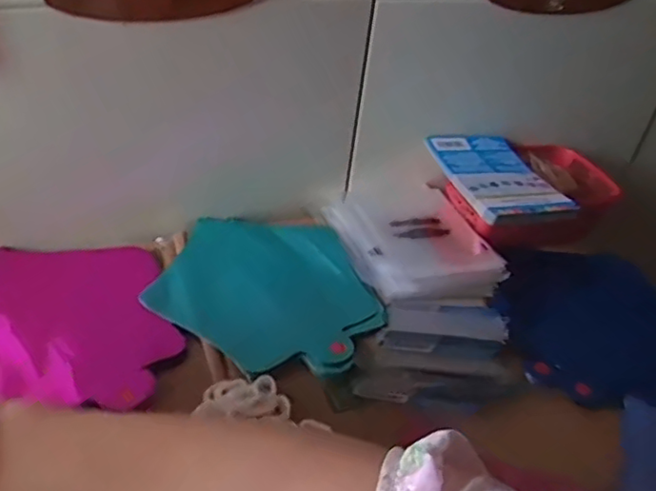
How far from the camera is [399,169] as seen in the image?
1.252m

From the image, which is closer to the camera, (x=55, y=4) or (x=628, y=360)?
(x=55, y=4)

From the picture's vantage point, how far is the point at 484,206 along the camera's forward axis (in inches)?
29.16

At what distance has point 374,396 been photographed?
0.610 metres

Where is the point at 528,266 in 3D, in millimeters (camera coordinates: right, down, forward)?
(283, 30, 897)

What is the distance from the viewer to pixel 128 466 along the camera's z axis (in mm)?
333

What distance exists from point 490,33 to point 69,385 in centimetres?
72.6

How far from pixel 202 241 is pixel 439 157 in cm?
33.6

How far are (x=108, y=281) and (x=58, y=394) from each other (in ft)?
0.508

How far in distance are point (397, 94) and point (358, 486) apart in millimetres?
919

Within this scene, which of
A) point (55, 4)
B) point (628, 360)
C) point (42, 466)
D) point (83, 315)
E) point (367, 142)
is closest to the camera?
point (42, 466)

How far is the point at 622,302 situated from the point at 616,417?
11.45 inches

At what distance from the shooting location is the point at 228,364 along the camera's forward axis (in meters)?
0.620

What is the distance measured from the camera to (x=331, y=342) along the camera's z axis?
2.147 ft

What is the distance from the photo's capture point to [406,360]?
0.628m

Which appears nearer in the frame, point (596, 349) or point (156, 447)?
point (156, 447)

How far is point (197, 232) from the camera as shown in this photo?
791mm

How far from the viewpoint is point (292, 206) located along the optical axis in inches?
33.79

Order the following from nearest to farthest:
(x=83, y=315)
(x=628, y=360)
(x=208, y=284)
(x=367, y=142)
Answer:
(x=83, y=315), (x=208, y=284), (x=628, y=360), (x=367, y=142)

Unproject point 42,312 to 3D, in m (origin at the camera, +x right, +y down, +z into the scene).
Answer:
(-0.291, 0.068, 0.644)

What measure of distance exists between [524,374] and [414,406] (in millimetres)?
132

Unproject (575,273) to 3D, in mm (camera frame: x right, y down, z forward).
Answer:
(348, 40, 897)

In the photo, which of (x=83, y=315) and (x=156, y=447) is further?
(x=83, y=315)
